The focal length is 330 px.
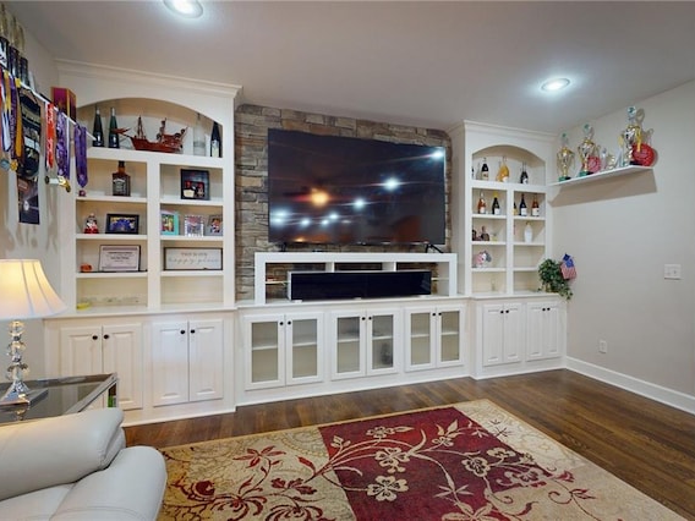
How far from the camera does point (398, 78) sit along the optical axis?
2.59m

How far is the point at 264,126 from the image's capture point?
3.06 m

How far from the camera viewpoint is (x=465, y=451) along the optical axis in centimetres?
210

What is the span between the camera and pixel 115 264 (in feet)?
8.36

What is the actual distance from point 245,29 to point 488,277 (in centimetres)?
344

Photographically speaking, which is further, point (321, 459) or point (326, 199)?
point (326, 199)

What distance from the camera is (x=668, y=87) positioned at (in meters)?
2.82

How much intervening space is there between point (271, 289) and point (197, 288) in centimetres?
66

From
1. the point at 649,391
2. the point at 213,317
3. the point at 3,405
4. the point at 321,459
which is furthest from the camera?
the point at 649,391

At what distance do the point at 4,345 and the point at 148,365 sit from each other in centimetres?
86

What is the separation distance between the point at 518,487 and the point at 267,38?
3.01 m

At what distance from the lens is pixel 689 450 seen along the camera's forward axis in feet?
7.26

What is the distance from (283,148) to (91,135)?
144cm

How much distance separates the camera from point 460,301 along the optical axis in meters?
3.44

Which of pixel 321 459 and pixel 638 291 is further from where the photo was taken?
pixel 638 291

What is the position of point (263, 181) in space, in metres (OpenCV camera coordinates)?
(-0.80, -0.75, 3.05)

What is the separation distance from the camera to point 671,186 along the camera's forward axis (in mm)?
2880

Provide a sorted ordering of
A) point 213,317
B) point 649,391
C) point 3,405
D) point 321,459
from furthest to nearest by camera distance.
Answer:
point 649,391, point 213,317, point 321,459, point 3,405

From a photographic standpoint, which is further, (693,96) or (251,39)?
(693,96)

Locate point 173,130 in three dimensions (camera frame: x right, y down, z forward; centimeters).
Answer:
(-152, -113, 275)

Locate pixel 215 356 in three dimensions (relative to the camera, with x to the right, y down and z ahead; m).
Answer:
(-1.05, 0.76, 2.54)

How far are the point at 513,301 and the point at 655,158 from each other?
1711mm

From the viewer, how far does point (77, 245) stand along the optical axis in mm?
2451
